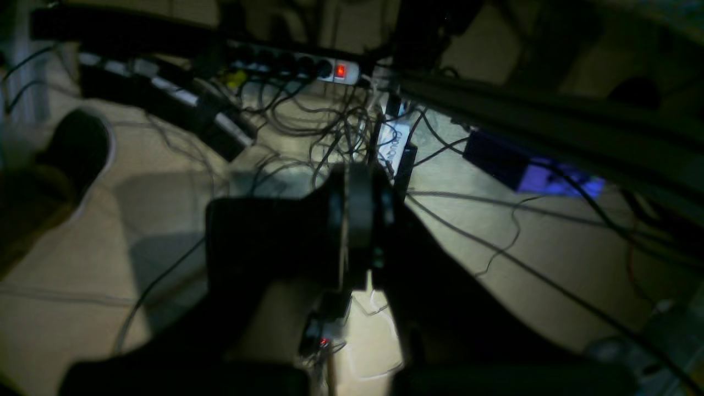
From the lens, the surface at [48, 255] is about 41 cm away.
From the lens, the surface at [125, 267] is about 43 cm away.
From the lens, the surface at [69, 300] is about 44 cm away.
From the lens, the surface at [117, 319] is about 46 cm away.
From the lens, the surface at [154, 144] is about 37 cm away.
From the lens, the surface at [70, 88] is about 32 cm away.
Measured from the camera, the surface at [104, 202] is 39 cm away.
